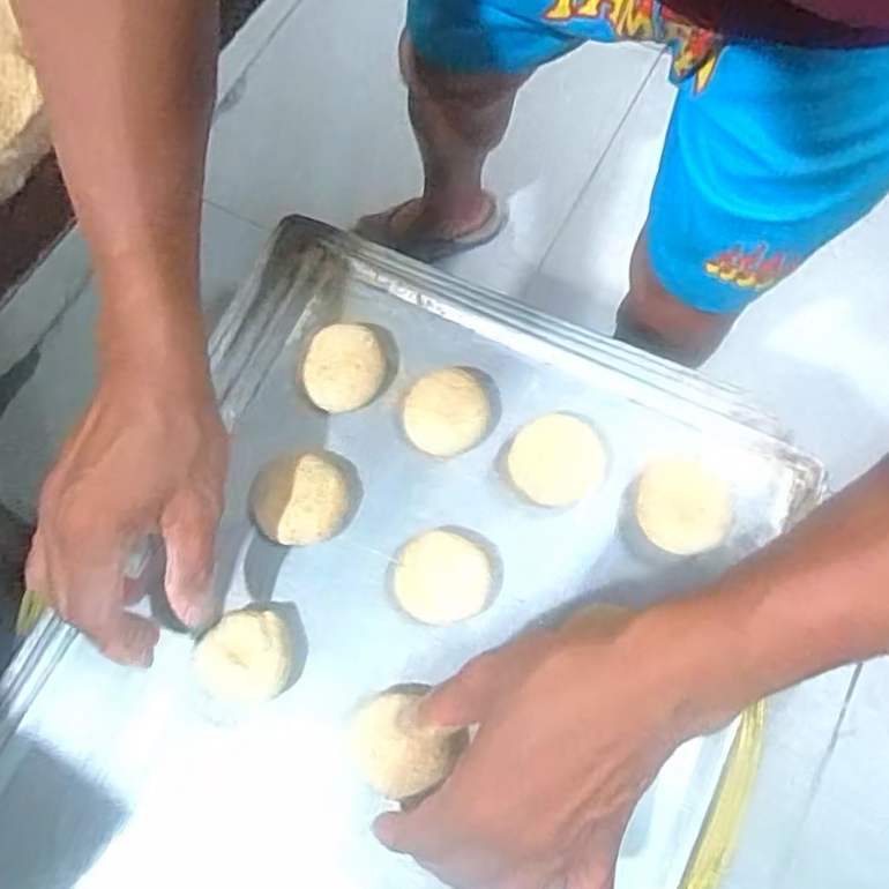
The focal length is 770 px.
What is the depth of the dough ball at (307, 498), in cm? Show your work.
Opposite edges: (250, 498), (353, 498)
Real size ≈ 5.8 cm
Size in pixels = 353 - 250 = 103 px
Distance = focal length * real size / size in pixels = 770 * 5.8 / 103 = 43.4 cm
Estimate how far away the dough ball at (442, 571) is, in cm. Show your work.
Opposite edges: (390, 580), (493, 580)
Real size ≈ 5.6 cm
Size in pixels = 493 - 390 = 103 px
Distance = focal length * real size / size in pixels = 770 * 5.6 / 103 = 41.9 cm
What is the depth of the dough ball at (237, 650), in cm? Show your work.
Opposite edges: (193, 657), (293, 657)
Real size ≈ 5.2 cm
Size in pixels = 293 - 193 = 100 px
Distance = focal length * real size / size in pixels = 770 * 5.2 / 100 = 40.0 cm
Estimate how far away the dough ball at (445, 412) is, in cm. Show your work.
Opposite edges: (447, 367), (446, 458)
Real size ≈ 5.2 cm
Size in pixels = sqrt((447 - 446)^2 + (458 - 367)^2) = 91 px
Distance = focal length * real size / size in pixels = 770 * 5.2 / 91 = 44.0 cm
